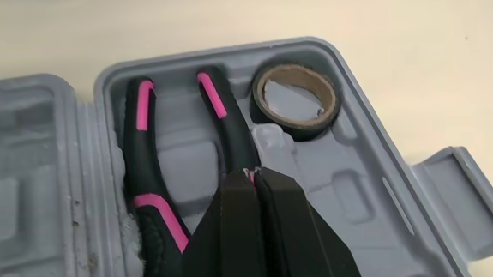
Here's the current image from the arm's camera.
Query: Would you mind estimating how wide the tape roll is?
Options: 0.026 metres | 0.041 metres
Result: 0.041 metres
